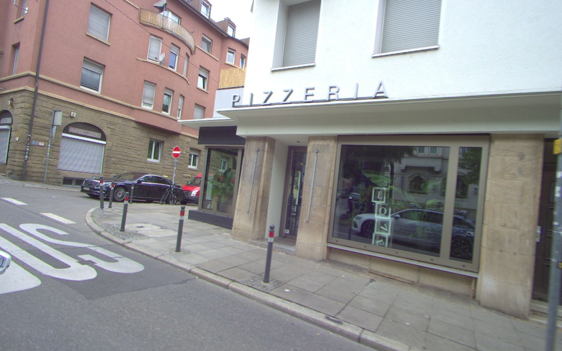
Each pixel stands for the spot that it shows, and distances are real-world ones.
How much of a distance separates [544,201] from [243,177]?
19.5 ft

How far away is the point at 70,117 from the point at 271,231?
1606 cm

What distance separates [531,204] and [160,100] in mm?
21831

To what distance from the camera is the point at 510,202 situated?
4.64 m

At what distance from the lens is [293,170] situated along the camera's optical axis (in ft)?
27.4

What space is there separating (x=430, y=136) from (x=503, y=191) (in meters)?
1.45

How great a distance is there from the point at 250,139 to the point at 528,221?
576 centimetres

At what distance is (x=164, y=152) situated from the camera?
2260 cm

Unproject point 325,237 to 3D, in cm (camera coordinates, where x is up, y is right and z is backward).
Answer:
(-113, 94, -622)

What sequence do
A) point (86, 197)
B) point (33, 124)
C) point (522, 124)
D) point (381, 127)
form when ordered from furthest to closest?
1. point (33, 124)
2. point (86, 197)
3. point (381, 127)
4. point (522, 124)

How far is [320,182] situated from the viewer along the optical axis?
6311mm

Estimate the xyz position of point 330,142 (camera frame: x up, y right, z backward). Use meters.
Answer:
(0.86, 1.05, -6.31)

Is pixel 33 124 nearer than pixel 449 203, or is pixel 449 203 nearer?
pixel 449 203

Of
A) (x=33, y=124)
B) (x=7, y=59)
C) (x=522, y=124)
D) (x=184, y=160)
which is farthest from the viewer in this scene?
(x=184, y=160)

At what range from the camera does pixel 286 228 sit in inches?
318

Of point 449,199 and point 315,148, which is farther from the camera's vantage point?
point 315,148

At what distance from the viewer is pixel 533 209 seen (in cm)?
448

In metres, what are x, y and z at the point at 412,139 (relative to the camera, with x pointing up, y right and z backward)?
(0.80, 2.50, -5.55)

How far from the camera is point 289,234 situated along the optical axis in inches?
308

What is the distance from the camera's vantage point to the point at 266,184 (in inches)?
287

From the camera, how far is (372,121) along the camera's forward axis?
5.79 metres

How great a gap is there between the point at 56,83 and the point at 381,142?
18607mm

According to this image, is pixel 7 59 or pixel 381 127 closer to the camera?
pixel 381 127
